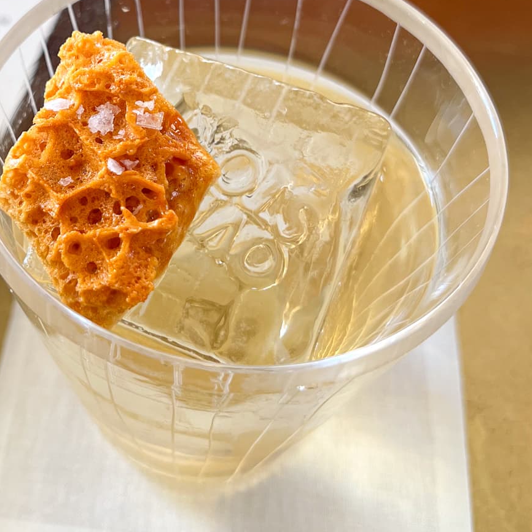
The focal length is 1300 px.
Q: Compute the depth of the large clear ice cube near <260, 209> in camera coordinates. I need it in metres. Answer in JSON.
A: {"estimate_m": 0.232}
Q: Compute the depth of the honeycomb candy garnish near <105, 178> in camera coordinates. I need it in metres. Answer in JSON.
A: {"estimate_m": 0.195}
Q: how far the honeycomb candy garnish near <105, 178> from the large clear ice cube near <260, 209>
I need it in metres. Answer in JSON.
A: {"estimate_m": 0.047}
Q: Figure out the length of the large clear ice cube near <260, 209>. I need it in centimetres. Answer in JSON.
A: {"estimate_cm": 5.0}
